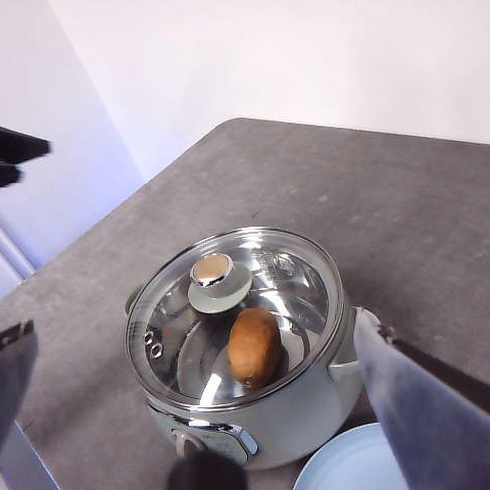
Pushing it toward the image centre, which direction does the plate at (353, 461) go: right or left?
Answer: Left.
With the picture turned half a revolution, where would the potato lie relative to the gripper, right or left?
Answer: Left.
